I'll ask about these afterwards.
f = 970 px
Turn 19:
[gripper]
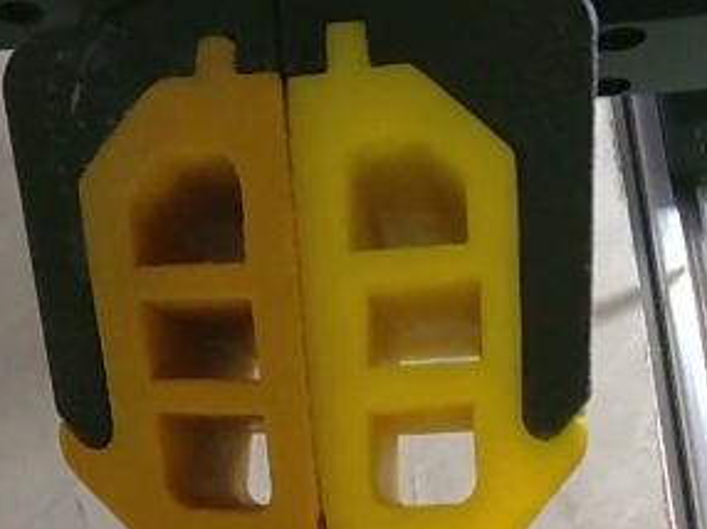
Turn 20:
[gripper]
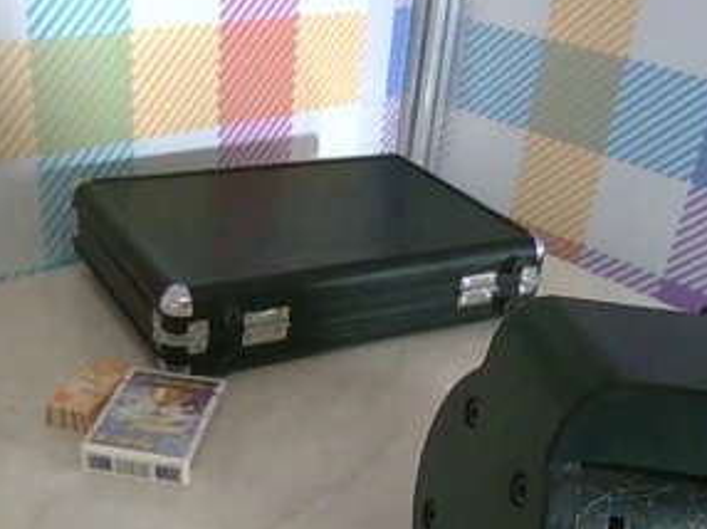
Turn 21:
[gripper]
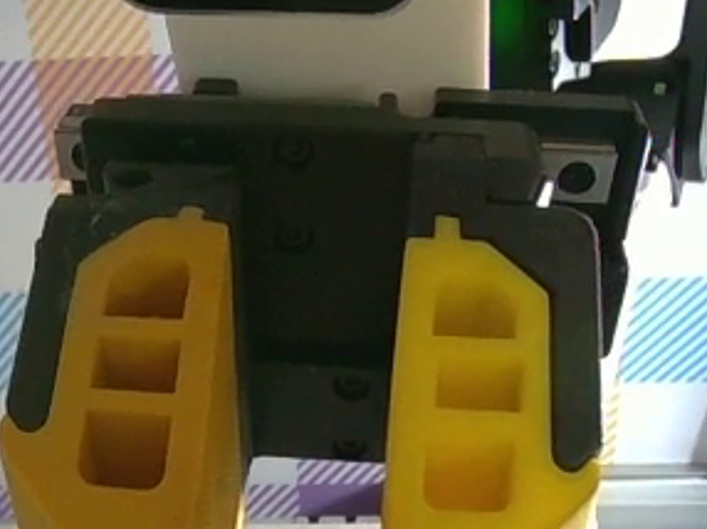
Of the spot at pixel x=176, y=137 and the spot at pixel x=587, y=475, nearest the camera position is the spot at pixel x=587, y=475.
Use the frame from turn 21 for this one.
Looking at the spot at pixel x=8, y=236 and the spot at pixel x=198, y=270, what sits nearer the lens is the spot at pixel x=198, y=270.
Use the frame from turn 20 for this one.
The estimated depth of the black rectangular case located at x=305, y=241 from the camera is 0.673 m.
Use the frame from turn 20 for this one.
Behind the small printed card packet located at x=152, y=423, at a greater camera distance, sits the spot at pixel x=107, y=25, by 0.223 m.
